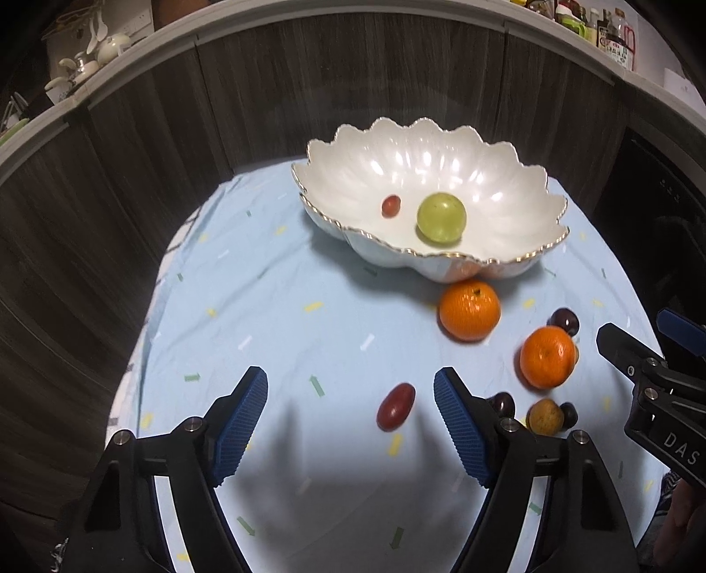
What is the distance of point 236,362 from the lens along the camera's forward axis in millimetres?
193

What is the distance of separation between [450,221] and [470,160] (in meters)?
0.163

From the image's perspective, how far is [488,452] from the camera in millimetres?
62

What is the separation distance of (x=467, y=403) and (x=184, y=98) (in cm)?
65.1

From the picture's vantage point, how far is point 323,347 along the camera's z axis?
7.85 inches

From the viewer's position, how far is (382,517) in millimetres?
125

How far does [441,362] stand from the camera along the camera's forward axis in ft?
0.617

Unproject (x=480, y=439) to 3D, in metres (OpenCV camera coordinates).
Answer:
(0.039, 0.041, 0.067)

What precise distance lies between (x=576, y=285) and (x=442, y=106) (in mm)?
432

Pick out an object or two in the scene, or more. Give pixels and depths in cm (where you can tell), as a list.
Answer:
- red grape tomato (395, 407): 15.8 cm
- cloth-covered table (272, 308): 22.1 cm
- green fruit (441, 217): 22.7 cm
- white scalloped bowl (507, 260)

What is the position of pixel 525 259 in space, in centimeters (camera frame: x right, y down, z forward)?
(12.3, -2.8, 16.0)

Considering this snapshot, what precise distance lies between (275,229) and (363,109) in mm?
350

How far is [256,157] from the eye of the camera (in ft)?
1.668

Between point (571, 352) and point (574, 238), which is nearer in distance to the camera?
point (571, 352)

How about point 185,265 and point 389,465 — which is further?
point 185,265

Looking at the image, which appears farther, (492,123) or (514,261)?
(492,123)

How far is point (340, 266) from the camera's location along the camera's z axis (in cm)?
24.6

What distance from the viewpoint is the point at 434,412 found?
0.166 metres
